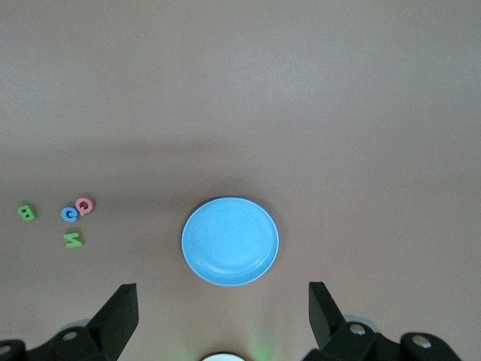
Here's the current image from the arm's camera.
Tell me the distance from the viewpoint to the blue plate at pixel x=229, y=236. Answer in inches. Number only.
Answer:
24.0
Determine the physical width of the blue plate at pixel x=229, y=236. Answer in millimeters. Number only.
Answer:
196
